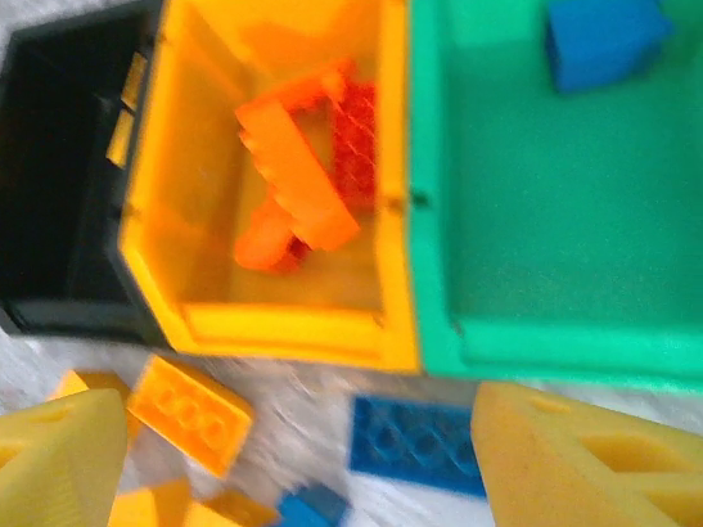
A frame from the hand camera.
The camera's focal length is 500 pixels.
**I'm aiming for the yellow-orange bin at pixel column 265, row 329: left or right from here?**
left

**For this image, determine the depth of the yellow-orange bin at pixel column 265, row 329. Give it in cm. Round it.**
22

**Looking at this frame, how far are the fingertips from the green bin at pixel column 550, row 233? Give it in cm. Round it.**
18

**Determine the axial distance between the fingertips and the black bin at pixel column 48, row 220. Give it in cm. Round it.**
22

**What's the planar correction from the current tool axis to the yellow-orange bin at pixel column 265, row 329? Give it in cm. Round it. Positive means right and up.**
-1, -7

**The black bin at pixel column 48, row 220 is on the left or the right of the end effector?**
left

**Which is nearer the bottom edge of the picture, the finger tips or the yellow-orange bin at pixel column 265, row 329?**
the finger tips

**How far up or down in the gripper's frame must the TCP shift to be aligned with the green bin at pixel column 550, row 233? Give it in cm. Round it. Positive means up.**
-3

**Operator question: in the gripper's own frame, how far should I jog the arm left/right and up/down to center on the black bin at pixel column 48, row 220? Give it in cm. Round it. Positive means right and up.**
-15, -6

